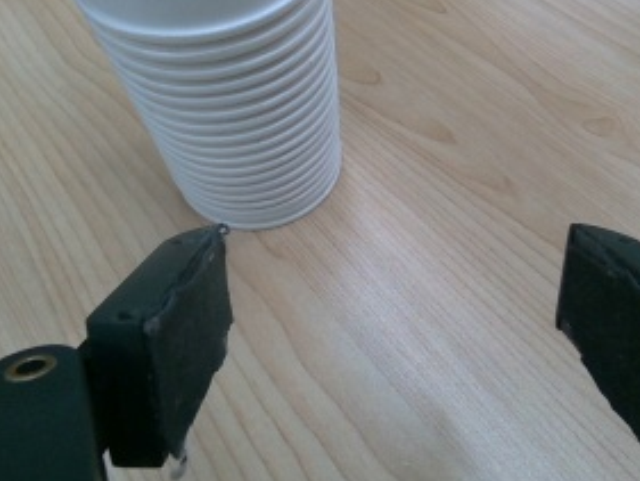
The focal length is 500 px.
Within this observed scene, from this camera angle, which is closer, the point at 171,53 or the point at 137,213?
the point at 171,53

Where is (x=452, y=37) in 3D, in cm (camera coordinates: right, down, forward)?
(7.0, -10.7, 25.4)

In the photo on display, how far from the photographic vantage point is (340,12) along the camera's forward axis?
27.0 centimetres

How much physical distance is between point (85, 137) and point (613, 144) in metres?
0.24

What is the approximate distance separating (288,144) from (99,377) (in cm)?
11.3

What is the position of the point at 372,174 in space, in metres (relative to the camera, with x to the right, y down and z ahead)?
(0.023, -0.029, 0.215)

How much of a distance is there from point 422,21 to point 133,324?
0.25 metres

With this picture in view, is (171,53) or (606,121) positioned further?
(606,121)

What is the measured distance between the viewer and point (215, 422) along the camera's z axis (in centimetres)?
17.0

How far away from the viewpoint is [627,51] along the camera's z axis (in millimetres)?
239

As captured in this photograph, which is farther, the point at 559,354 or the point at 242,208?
the point at 242,208

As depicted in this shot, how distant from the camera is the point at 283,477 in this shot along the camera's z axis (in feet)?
0.53

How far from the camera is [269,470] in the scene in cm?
16.2

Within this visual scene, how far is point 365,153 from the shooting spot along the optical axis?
0.22m

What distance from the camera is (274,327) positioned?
0.607ft

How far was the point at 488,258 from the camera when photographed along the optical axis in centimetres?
19.1

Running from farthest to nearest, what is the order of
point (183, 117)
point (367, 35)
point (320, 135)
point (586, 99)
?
1. point (367, 35)
2. point (586, 99)
3. point (320, 135)
4. point (183, 117)

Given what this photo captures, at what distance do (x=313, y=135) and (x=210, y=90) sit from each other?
1.80 inches

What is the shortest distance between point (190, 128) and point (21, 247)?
106 millimetres

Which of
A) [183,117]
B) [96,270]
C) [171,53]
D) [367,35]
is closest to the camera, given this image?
[171,53]

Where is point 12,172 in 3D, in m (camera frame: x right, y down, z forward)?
(-0.138, -0.031, 0.232)

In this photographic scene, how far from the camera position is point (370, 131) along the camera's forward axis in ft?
0.74

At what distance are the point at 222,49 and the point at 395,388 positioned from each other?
4.73 inches
